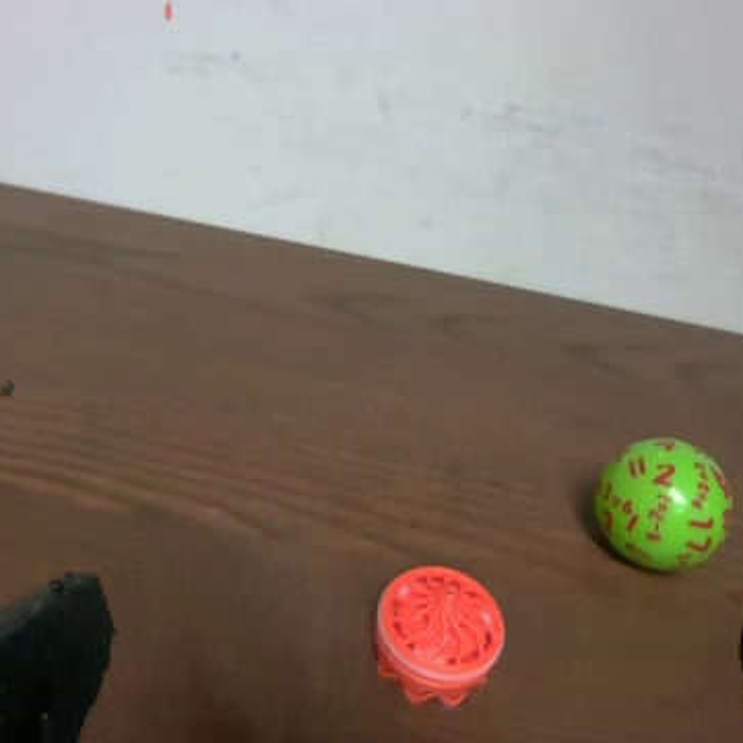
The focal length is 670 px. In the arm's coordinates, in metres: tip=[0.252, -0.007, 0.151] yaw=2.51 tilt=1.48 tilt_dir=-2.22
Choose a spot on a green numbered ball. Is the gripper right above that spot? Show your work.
Green numbered ball: pixel (665, 492)
Where the gripper would land: below the picture
Error right in the picture ~ 0.144 m
Error up in the picture ~ 0.177 m
Picture right, in the arm's axes = (cos(yaw), sin(yaw)) = (cos(2.51), sin(2.51)) = (-0.807, 0.590)
Picture up, in the arm's axes = (-sin(yaw), cos(yaw)) = (-0.590, -0.807)
Move = error right * picture right + error up * picture up = 0.144 * (-0.807, 0.590) + 0.177 * (-0.590, -0.807) = (-0.221, -0.058) m
Target = tip + move = (0.252, -0.007) + (-0.221, -0.058) = (0.031, -0.065) m
Distance to move = sqrt((-0.221)**2 + (-0.058)**2) = 0.228 m
Lined up (within 0.02 m)? 0.228 >= 0.02, so no
